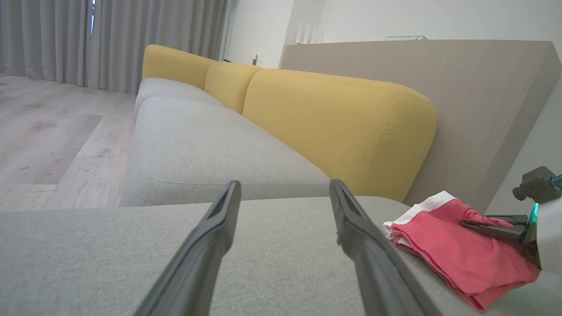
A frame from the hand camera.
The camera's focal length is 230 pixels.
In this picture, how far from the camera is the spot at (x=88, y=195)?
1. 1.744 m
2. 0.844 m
2
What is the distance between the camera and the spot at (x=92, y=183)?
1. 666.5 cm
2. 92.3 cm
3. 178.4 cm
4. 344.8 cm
2
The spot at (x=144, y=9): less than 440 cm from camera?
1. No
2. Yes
2
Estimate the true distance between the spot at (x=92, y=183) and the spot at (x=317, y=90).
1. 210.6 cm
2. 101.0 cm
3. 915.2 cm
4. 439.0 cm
2
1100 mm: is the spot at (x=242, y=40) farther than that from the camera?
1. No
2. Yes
2
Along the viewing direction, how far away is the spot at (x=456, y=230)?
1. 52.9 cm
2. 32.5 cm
2
